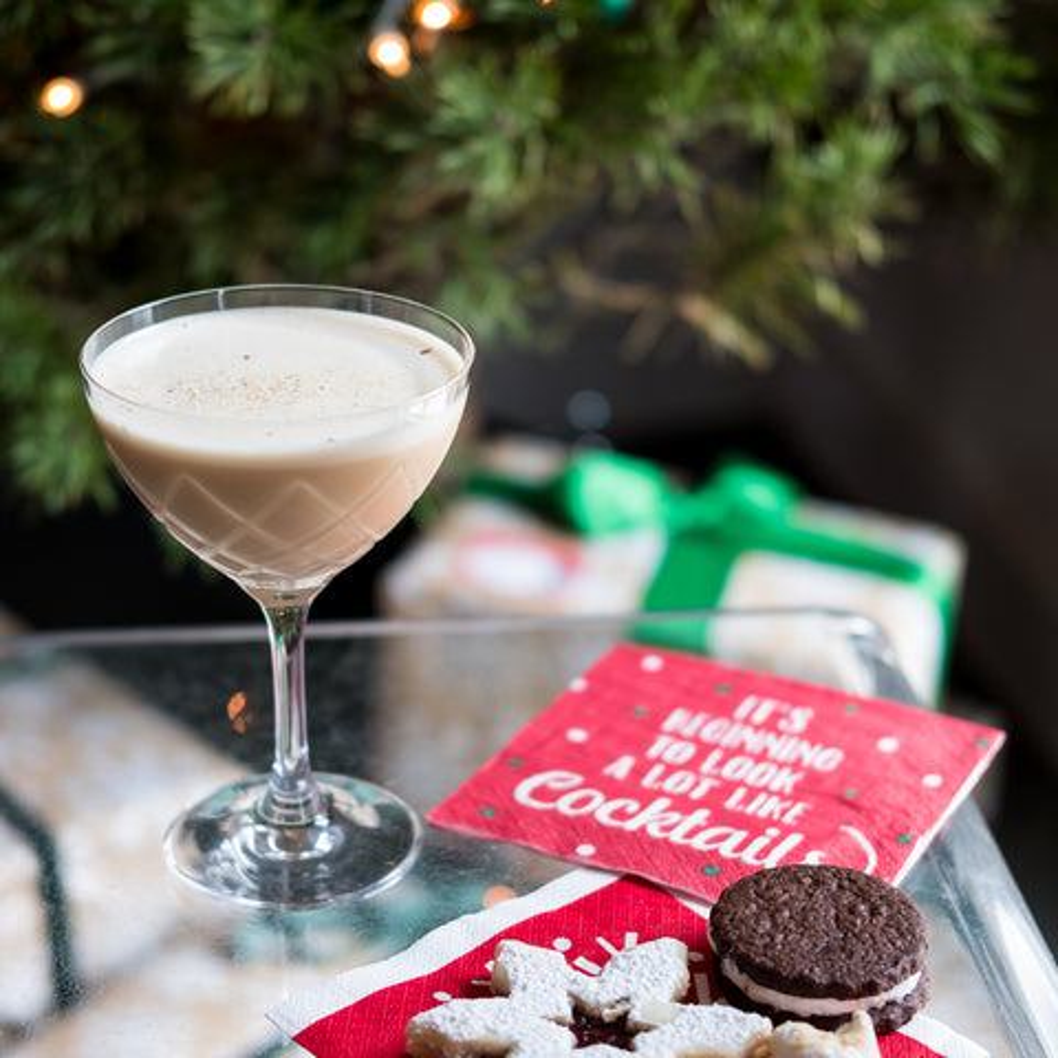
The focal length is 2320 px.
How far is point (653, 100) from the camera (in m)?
0.849
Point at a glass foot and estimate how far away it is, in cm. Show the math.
Position in the image: (296, 854)
Edge pixels: (166, 854), (419, 840)
Size in the image = √((419 - 166)² + (854 - 840)²) = 253 px
Actual size ≈ 6.1 cm
Depth = focal length · actual size / size in the image = 2320 · 6.1 / 253 = 55.9 cm
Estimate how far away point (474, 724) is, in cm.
62.0
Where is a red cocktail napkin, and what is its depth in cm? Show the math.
Position in the image: (719, 776)
Edge pixels: (428, 816), (984, 768)
Size in the image = √((984 - 428)² + (816 - 768)²) = 558 px
Actual size ≈ 14.0 cm
Depth = focal length · actual size / size in the image = 2320 · 14.0 / 558 = 58.2 cm
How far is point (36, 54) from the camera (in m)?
0.855
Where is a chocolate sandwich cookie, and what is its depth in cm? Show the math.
Position in the image: (821, 946)
Edge pixels: (710, 926), (924, 966)
Size in the image = √((924 - 710)² + (966 - 926)²) = 218 px
Actual size ≈ 4.6 cm
Depth = focal length · actual size / size in the image = 2320 · 4.6 / 218 = 49.0 cm
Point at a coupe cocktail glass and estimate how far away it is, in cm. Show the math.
Position in the image: (281, 525)
Edge pixels: (272, 287), (298, 904)
Size in the image = √((298 - 272)² + (904 - 287)²) = 618 px
Actual size ≈ 14.1 cm
Depth = focal length · actual size / size in the image = 2320 · 14.1 / 618 = 52.9 cm
